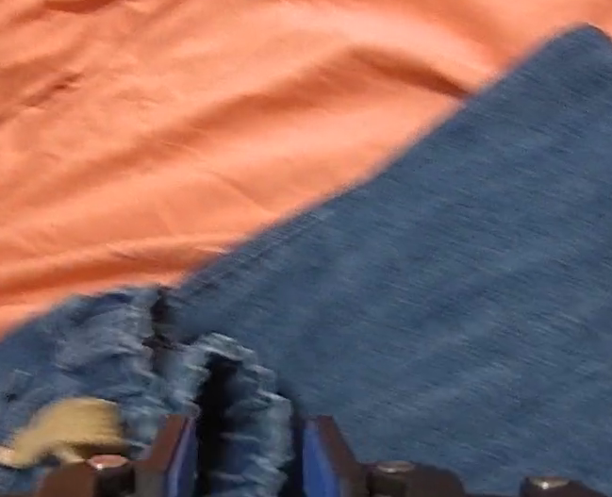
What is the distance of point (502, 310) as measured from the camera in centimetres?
23.4

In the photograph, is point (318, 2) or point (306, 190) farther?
point (318, 2)

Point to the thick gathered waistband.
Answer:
(238, 432)

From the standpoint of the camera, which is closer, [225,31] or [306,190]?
[306,190]

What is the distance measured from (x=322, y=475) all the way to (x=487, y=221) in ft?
0.578

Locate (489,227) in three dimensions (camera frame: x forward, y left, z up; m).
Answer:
(0.259, -0.069, 0.008)

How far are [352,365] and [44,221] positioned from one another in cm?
39.4

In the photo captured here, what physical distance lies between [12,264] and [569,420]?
0.487 m

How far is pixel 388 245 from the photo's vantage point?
0.954ft

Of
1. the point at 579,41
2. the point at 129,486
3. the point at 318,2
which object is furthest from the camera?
the point at 318,2

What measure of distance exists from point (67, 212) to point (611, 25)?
43.8 cm

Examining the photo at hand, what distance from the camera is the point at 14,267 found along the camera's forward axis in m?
0.543

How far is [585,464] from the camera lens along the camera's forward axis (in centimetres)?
18.2

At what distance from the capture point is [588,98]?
257 millimetres

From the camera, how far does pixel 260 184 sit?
1.279 feet

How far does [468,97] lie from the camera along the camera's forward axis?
305 mm

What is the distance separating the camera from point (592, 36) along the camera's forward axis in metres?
0.262

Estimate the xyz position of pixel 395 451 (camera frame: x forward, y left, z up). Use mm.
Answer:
(231, -31, -68)
